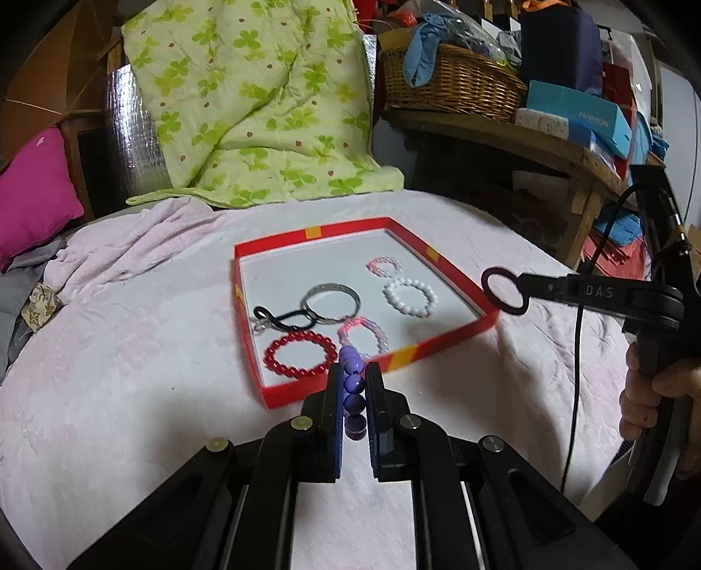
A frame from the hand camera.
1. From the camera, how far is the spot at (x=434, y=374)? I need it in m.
Approximately 0.236 meters.
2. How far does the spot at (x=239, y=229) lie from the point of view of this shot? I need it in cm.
That's 51.5 centimeters.
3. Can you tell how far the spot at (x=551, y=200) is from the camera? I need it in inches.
I'd estimate 25.7 inches.
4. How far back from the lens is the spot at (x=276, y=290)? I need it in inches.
The depth is 13.1 inches.
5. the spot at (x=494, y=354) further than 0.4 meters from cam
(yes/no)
No.
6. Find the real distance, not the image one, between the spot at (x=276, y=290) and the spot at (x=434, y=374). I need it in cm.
roughly 21.2 centimeters
